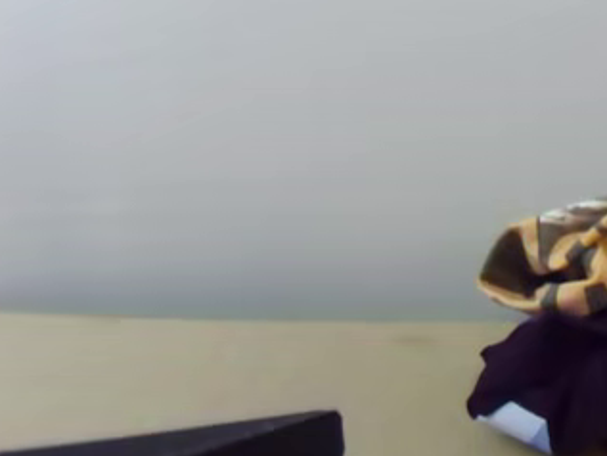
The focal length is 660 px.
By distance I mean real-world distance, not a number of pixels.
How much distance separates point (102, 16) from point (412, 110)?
13.08 inches

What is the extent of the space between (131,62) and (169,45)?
45 millimetres

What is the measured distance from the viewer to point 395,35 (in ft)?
1.877

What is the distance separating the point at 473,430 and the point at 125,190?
42.9 cm

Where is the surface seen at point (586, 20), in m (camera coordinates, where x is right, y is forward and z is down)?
(0.243, 0.533, -0.192)

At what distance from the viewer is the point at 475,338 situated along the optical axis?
51.4 cm

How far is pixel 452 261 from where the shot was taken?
1.972 feet

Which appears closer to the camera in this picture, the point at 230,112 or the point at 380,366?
the point at 380,366

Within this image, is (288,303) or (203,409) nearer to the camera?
(203,409)

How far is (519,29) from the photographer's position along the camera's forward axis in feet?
1.799

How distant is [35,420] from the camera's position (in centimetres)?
43.8

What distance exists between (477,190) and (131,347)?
342mm

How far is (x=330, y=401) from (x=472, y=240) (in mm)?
236

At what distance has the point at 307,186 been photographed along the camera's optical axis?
616mm

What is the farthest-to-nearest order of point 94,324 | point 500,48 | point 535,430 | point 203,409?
point 94,324 > point 500,48 > point 203,409 > point 535,430

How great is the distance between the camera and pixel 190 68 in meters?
0.618

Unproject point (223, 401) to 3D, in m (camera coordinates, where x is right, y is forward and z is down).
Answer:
(-0.061, 0.447, 0.116)

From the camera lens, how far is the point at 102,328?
0.608m

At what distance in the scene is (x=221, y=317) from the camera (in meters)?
0.655

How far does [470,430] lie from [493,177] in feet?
0.900

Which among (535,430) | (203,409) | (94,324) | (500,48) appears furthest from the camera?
(94,324)

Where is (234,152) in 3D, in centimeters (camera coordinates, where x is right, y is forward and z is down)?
(-6.8, 62.4, -7.0)
